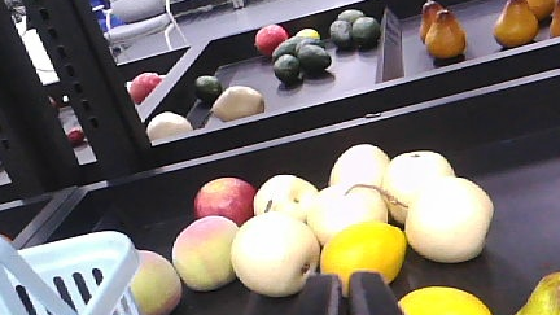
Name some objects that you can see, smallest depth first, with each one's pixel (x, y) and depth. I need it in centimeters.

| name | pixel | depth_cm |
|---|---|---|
| yellow lemon | [379, 246] | 58.4 |
| peach | [201, 253] | 66.0 |
| red apple | [231, 197] | 74.4 |
| orange pear | [446, 39] | 115.2 |
| red apple | [141, 86] | 140.0 |
| red apple | [267, 38] | 152.1 |

